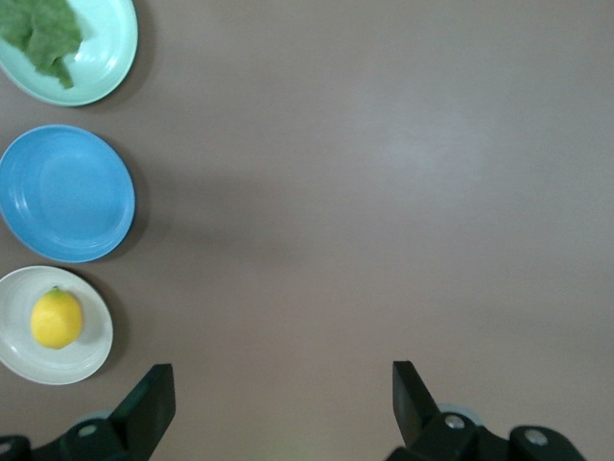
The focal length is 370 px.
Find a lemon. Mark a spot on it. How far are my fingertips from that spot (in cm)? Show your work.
Where the fingertips would meet: at (285, 367), depth ≈ 16.4 cm
Lemon: at (56, 317), depth ≈ 53.2 cm
Ahead = object depth − fingertip depth = 53.2 − 16.4 = 36.8 cm
Right of the fingertips ≈ -35.6 cm
Down from the fingertips ≈ 6.4 cm
Distance = √(ahead² + right² + down²) = √(36.8² + (-35.6)² + 6.4²) = 51.6 cm
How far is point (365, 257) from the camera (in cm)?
57.1
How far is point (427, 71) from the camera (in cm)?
51.2
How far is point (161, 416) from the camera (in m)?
0.136
